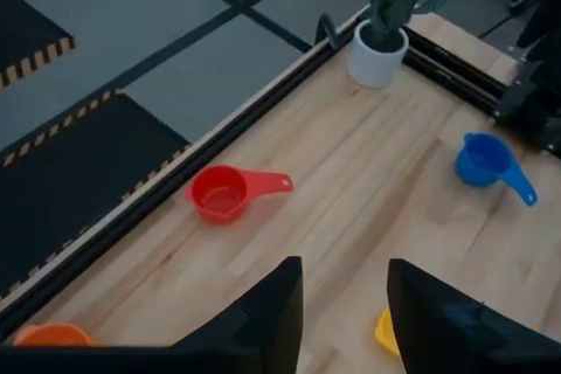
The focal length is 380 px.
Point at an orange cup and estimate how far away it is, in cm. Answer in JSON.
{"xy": [54, 333], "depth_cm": 39.8}
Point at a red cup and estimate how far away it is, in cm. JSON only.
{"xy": [226, 187], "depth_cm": 54.1}
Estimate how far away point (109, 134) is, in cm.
153.0
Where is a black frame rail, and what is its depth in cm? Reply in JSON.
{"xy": [434, 62], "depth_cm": 72.4}
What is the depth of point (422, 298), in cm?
8.1
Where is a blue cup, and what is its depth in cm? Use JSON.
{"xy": [485, 161], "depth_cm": 62.5}
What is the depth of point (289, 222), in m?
0.543
